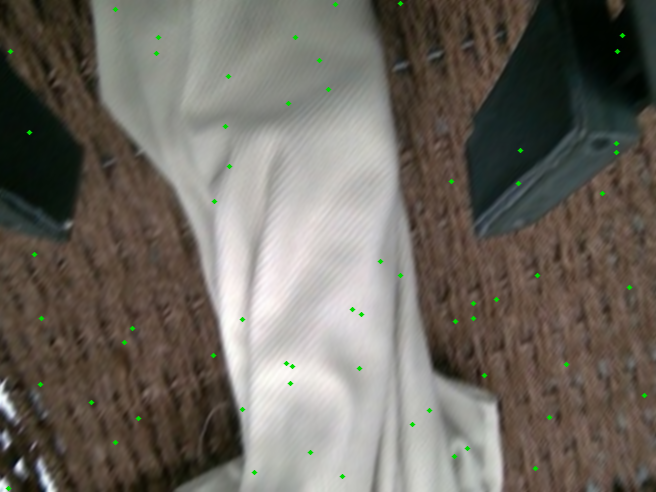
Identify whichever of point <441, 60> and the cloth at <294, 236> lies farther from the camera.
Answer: point <441, 60>
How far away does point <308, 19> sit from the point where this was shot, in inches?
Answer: 3.6 in
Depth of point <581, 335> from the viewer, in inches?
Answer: 6.3 in
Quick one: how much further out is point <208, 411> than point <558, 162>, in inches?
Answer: 3.6 in
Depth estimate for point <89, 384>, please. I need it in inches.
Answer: 5.9 in
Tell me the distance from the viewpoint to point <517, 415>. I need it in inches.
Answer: 6.5 in
